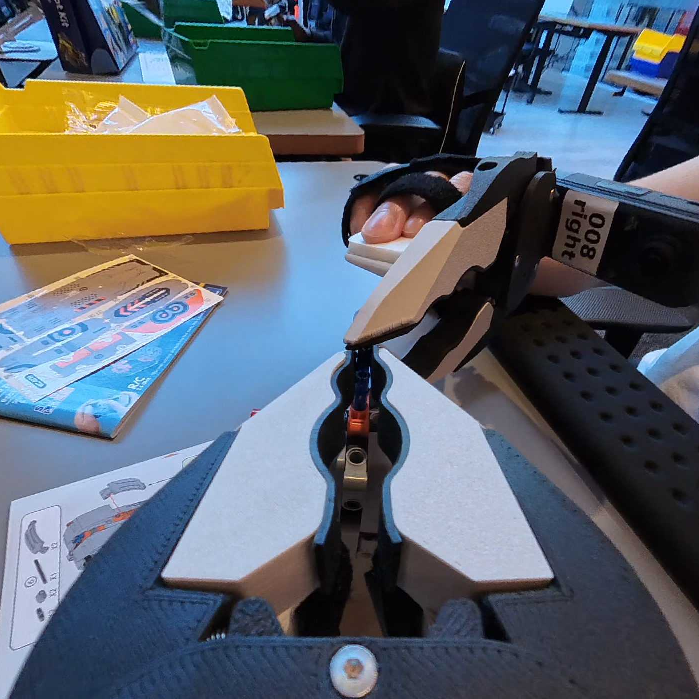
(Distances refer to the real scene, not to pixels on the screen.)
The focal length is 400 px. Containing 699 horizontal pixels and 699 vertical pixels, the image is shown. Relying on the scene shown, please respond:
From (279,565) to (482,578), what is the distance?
3.3cm

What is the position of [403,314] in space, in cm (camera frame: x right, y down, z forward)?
(2.0, -1.2, 14.9)

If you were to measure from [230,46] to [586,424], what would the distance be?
810 mm

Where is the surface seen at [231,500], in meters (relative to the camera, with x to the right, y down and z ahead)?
(-0.023, 0.030, 0.076)

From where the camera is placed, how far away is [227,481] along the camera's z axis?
0.266 ft

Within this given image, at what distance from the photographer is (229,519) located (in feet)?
0.237

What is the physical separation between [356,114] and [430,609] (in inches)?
45.07

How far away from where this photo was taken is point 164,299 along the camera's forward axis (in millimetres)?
385

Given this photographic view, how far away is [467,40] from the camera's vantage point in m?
1.224

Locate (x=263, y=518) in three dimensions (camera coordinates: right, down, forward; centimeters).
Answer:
(-1.6, 3.2, 7.2)

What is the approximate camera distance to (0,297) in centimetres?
37.4

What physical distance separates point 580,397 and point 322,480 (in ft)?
0.911

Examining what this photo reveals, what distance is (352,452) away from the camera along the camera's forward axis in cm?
13.5

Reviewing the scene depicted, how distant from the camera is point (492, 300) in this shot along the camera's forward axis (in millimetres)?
213

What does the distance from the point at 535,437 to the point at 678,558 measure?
106 millimetres

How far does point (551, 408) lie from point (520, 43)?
1.146m

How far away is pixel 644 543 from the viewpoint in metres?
0.228

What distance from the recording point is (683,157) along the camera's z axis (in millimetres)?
1578
